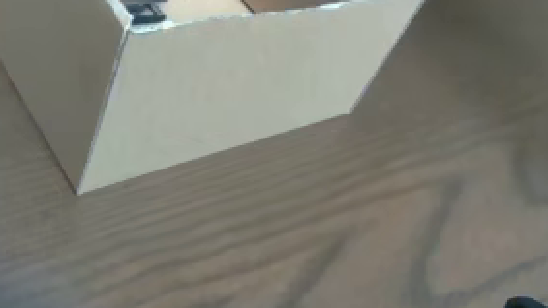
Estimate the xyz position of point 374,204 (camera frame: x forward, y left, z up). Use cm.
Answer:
(35.9, -5.4, -2.7)

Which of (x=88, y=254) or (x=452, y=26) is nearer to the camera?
(x=88, y=254)

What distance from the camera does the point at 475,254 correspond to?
1.198ft

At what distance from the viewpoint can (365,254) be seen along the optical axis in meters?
0.331

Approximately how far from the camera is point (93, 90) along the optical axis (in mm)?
246

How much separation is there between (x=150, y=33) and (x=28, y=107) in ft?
0.378

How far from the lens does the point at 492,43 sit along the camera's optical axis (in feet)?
1.828

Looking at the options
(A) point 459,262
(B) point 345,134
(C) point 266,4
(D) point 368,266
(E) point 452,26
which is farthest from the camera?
(E) point 452,26

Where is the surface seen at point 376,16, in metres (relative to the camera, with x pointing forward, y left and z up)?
(0.318, -0.050, 0.069)

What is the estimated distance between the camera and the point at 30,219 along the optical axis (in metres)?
0.264

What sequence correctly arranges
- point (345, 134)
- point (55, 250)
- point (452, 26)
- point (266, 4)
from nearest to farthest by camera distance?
point (55, 250) < point (345, 134) < point (266, 4) < point (452, 26)

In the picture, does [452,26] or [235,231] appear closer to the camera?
[235,231]

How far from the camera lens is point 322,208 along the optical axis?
34.1 cm

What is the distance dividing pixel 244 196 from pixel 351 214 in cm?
6.1

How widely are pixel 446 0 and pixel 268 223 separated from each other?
0.353 meters

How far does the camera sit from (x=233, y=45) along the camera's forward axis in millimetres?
259

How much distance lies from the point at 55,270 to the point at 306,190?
14.4 centimetres

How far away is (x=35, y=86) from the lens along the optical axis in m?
0.289

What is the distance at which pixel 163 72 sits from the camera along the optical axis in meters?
0.246

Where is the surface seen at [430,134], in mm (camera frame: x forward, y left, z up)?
(427, -100, 13)

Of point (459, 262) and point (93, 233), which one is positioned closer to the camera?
point (93, 233)

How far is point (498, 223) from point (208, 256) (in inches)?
7.52

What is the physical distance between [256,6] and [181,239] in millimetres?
209
